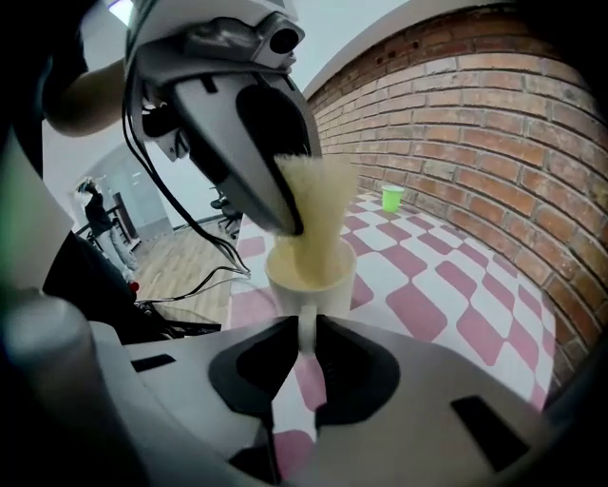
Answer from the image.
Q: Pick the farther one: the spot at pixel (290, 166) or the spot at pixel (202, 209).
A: I'd go with the spot at pixel (202, 209).
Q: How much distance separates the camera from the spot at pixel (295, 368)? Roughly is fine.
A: 0.12 m from the camera.
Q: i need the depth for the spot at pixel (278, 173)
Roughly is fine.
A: The camera is 0.07 m from the spot at pixel (278, 173).
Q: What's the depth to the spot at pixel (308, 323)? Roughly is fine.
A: It's about 0.10 m away.
